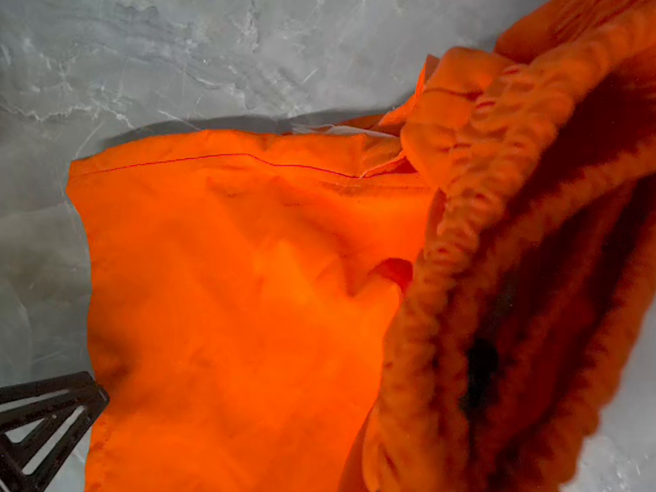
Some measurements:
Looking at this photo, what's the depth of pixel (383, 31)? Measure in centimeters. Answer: 30.2 centimeters
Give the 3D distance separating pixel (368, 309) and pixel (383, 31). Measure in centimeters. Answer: 17.2 centimeters
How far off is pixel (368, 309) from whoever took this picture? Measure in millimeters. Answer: 281 millimeters
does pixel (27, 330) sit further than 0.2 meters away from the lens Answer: Yes
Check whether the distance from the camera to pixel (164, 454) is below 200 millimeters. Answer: No
